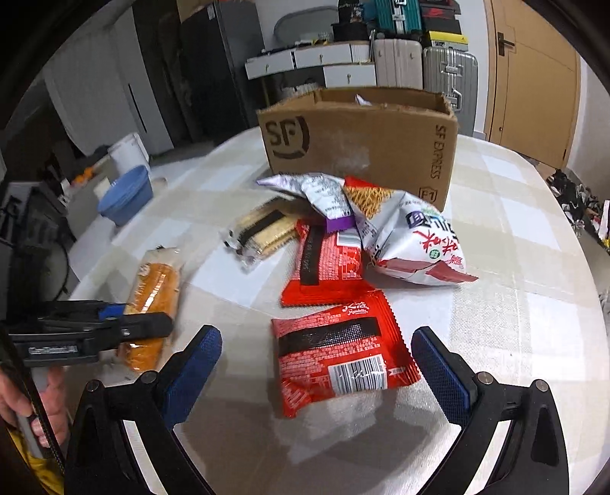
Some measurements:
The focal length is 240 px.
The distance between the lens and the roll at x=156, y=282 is 16.0 cm.
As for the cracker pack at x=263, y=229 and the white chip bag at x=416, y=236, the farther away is the cracker pack.
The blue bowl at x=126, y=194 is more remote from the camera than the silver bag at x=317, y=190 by 22.1 cm.
